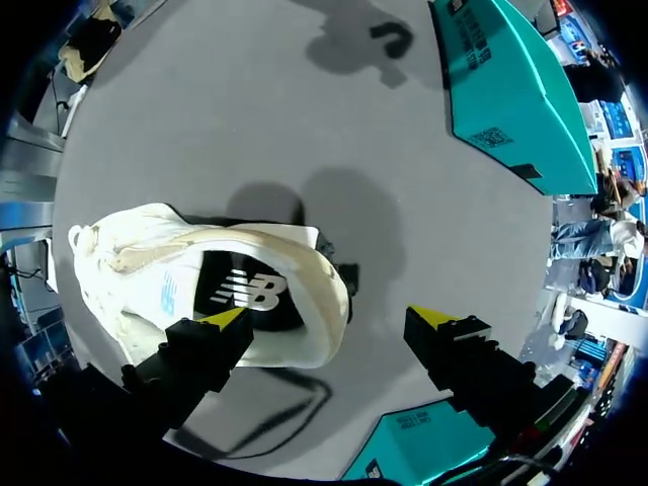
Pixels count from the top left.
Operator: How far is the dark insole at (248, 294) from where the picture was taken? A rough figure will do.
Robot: around 0.15 m
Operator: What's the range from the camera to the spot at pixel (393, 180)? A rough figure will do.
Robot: around 0.21 m
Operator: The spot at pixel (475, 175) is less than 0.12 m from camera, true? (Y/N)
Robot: N
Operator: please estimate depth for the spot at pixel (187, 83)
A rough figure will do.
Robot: around 0.16 m
